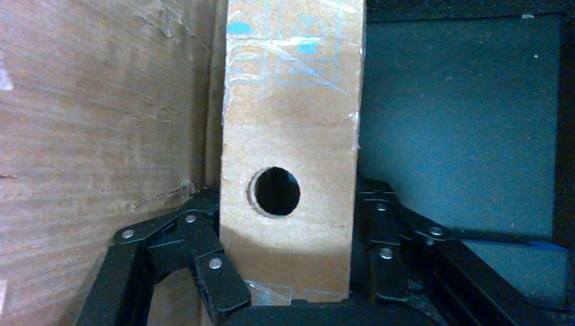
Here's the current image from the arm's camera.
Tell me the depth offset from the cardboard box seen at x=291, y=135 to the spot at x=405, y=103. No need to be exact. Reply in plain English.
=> The camera's distance to the spot at x=405, y=103 is greater than its distance to the cardboard box seen at x=291, y=135 by 8 cm.
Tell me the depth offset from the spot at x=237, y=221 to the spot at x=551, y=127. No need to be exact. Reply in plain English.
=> The camera's distance to the spot at x=551, y=127 is greater than its distance to the spot at x=237, y=221 by 6 cm.
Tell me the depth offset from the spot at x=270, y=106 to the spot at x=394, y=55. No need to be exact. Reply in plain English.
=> The camera's distance to the spot at x=394, y=55 is greater than its distance to the spot at x=270, y=106 by 8 cm.
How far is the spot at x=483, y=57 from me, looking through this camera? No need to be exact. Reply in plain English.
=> The spot at x=483, y=57 is at a depth of 19 cm.
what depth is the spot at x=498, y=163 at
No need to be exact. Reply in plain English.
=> Along the camera's viewing axis, the spot at x=498, y=163 is 19 cm out.
